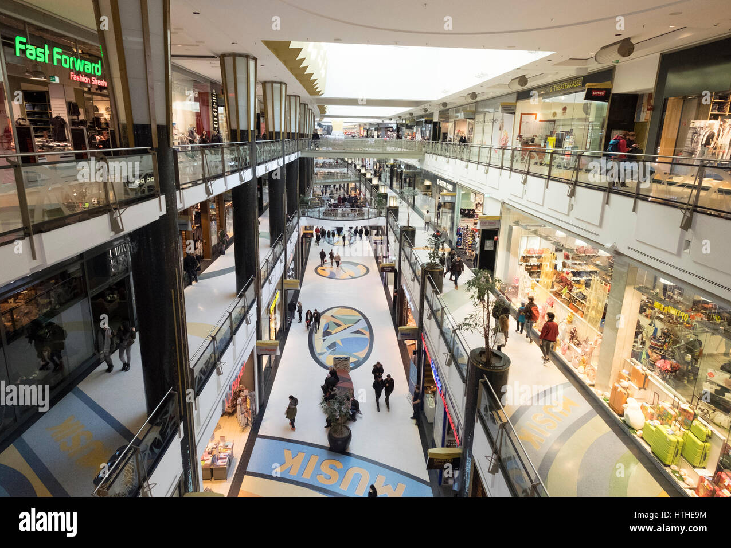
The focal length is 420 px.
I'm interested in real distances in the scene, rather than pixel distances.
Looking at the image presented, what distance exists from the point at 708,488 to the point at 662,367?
2.06 m

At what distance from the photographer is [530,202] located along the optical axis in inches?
423

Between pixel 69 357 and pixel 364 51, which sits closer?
pixel 69 357

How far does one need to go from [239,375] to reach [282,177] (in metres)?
10.8

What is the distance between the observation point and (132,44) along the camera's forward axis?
5.79 meters

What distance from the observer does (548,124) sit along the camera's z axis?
1515 cm

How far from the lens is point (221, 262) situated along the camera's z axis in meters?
16.6

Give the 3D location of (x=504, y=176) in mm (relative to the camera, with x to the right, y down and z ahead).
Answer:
(4088, -2866, 12510)

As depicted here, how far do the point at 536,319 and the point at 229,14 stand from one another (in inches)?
382

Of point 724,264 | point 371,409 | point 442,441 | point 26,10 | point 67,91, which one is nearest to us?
point 724,264

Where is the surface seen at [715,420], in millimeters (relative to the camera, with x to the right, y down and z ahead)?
(5346, 2236, 6498)

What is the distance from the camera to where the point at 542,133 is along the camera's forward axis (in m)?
15.7

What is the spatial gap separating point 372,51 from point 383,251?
1198 centimetres

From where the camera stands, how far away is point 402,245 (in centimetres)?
1843

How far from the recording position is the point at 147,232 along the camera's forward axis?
6257 mm

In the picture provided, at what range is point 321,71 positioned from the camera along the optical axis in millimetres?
23001

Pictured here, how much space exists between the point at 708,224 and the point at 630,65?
7.16 metres

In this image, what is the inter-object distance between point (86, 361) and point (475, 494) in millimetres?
7944

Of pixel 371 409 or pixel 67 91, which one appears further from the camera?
pixel 371 409

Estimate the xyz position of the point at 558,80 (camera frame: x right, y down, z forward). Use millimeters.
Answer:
(6288, -6319, 13867)

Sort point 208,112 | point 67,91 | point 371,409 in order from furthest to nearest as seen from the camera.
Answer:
point 208,112, point 371,409, point 67,91

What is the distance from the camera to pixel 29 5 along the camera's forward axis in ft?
24.2

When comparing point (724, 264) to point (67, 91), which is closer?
point (724, 264)
